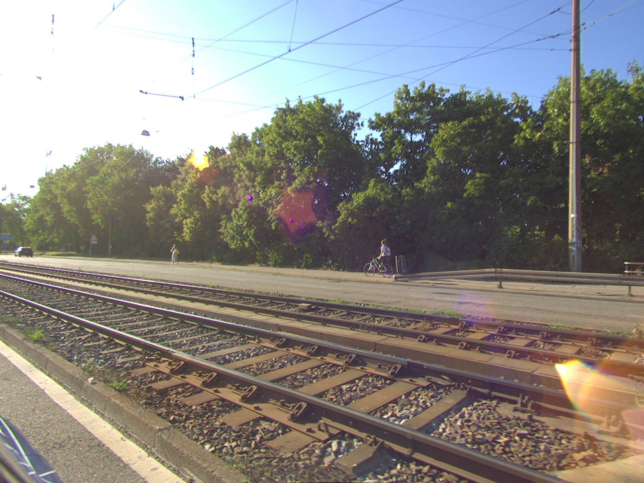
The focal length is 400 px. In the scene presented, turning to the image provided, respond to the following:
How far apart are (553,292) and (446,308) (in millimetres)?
6341

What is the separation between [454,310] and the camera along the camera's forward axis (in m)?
10.6

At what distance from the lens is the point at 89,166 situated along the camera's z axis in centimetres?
6519

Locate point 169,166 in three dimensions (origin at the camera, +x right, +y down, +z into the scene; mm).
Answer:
(-22756, -10880, 60510)

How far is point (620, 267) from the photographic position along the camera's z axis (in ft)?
54.6

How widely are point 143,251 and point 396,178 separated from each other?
40589 millimetres

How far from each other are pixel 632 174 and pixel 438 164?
869cm

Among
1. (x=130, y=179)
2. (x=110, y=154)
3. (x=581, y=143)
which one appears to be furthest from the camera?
(x=110, y=154)

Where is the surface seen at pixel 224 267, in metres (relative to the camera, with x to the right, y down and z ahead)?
(-8.84, 2.35, 36.84)

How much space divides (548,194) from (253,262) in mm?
23153

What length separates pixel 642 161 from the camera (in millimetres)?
17343

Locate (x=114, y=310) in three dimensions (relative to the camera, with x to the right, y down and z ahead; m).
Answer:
(-5.25, 1.69, 10.32)

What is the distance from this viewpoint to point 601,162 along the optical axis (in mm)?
17279

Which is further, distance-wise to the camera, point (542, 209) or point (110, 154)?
point (110, 154)

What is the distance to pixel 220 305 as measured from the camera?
470 inches

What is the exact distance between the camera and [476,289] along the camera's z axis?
16.4 meters

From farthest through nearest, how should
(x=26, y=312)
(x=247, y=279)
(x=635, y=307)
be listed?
(x=247, y=279) > (x=635, y=307) > (x=26, y=312)

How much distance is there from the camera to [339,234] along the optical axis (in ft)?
77.4

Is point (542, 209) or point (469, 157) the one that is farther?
point (469, 157)

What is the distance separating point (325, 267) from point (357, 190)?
629 centimetres

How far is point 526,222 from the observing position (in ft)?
62.5

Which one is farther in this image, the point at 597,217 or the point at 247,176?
the point at 247,176

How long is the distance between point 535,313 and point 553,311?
1171mm
